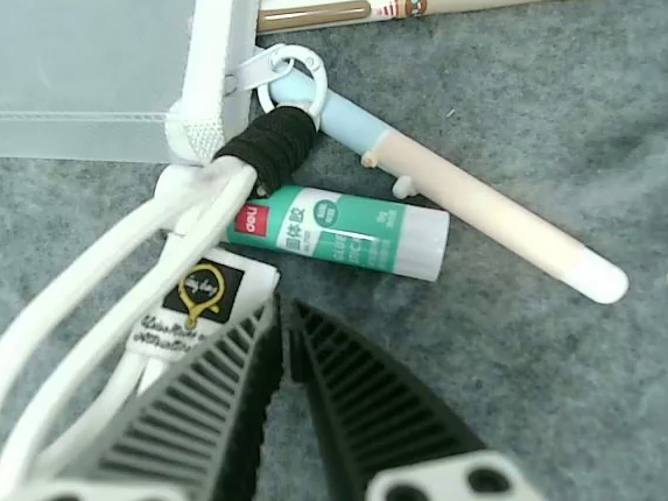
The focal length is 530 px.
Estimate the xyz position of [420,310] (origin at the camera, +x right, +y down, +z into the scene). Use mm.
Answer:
(26, 18, 160)

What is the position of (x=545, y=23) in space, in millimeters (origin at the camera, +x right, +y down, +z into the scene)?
(73, -79, 184)

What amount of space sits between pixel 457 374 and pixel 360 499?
0.085 metres

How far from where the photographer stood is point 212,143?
0.159m

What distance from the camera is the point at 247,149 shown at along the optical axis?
0.485 feet

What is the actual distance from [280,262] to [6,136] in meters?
0.111

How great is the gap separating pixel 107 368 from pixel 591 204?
158 millimetres

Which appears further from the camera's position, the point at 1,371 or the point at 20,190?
the point at 20,190

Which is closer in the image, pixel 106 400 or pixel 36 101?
pixel 106 400

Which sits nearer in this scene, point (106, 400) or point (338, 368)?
point (338, 368)

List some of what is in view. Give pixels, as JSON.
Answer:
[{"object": "metal ring", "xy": [293, 69]}, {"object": "white strap", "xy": [82, 309]}, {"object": "black band", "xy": [269, 146]}]

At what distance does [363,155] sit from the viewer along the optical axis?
0.168m

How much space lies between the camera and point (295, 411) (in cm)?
15.5

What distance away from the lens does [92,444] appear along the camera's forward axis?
8.6cm

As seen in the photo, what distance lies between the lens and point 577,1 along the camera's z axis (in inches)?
7.32

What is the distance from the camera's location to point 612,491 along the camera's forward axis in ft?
0.477

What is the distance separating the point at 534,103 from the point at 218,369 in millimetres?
136

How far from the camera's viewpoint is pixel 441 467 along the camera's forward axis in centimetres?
7.7
